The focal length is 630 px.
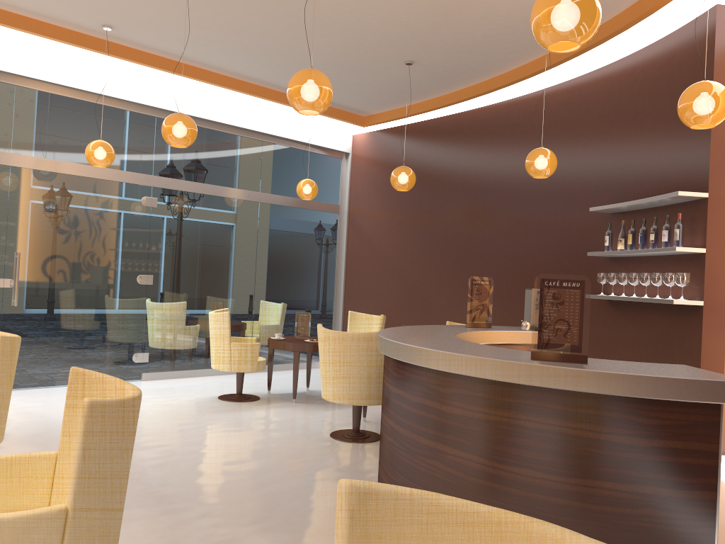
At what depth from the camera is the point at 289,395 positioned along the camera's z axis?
759cm

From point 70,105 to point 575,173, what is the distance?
5847 millimetres

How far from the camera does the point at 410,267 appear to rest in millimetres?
9200

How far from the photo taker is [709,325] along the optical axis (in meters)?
5.02

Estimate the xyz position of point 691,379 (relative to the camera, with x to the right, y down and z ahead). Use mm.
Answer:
(1374, 448, 2624)

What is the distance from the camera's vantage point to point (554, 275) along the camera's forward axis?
9.84 feet

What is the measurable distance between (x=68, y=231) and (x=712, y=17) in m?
6.89

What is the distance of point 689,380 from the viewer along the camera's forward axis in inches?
103

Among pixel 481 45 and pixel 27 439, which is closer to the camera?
pixel 27 439

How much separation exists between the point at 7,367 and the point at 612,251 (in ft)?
16.5

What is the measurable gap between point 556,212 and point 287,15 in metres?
3.60

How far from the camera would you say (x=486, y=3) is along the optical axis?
570 cm

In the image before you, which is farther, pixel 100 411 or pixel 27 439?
pixel 27 439

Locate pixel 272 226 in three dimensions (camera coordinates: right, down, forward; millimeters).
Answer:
(-1345, -681, 9356)

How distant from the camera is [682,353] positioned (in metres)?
5.26

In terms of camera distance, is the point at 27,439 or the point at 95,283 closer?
the point at 27,439

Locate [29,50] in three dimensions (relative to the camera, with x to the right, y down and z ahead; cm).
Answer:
(-370, -246, 697)

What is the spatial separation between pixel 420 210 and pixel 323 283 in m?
2.07

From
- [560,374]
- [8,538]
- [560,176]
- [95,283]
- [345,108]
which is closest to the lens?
[8,538]

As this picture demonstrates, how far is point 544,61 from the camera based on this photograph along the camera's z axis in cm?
687

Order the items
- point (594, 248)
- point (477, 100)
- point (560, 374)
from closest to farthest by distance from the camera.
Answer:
point (560, 374)
point (594, 248)
point (477, 100)

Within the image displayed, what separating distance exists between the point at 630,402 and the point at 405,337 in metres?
1.45

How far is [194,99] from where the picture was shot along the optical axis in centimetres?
835
